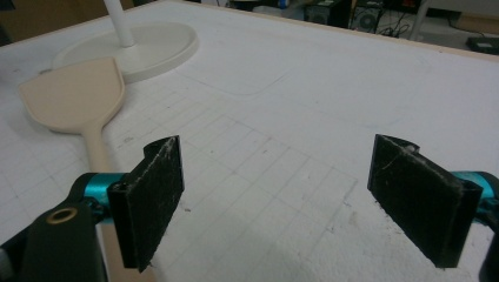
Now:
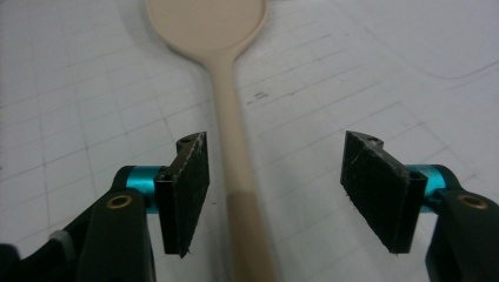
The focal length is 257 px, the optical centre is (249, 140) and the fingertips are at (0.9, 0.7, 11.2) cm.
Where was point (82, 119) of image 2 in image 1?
out of view
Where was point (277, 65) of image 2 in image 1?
[139, 119]
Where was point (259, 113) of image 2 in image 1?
[127, 150]
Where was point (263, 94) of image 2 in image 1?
[129, 138]
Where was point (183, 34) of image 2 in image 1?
[62, 119]
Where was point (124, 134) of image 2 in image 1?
[15, 197]
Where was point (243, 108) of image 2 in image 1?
[114, 151]
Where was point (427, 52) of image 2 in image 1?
[239, 83]
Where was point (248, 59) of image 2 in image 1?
[117, 121]
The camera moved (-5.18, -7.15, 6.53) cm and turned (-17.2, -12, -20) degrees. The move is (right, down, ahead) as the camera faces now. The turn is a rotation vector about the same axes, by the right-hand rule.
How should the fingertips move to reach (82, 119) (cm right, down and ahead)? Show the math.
Match in image 1: out of view, so can't triangulate
Depth by eye ~ 16.5 cm
Right of the camera = (x - centre x) * depth / focal length = (82 - 249) * 16.5 / 257 = -10.7 cm
Down from the camera = (y - centre y) * depth / focal length = (119 - 140) * 16.5 / 257 = -1.3 cm
Offset = (right, down, depth) - fingertips = (-10.7, -1.3, 16.5) - (0.9, 0.7, 11.2) = (-11.6, -2.0, 5.3) cm
Would closing now pinch that exact spot? no
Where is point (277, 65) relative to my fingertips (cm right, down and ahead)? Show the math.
Match in image 1: (139, 119)
Lens distortion: small
Corrected for the turn = (139, 119) rotated by (17.2, 12, 20) degrees = (218, 13)
Shift in x = 218 - 277 = -59 px
Pixels from centre = 218 - 249 = -31 px
Depth = (focal length * move right - pixels from centre * move ahead) / shift = (257 * (-5.18) - (-31) * 6.53) / (-59) = (-1331.26 - (-202.43)) / (-59) = -1128.83 / (-59) = 19.1 cm
Right of the camera = (x - centre x) * depth / focal length = (277 - 249) * 19.1 / 257 = 2.1 cm
Down from the camera = (y - centre y) * depth / focal length = (65 - 140) * 19.1 / 257 = -5.6 cm
Offset = (right, down, depth) - fingertips = (2.1, -5.6, 19.1) - (0.9, 0.7, 11.2) = (1.2, -6.3, 7.9) cm
Would closing now pinch that exact spot? no
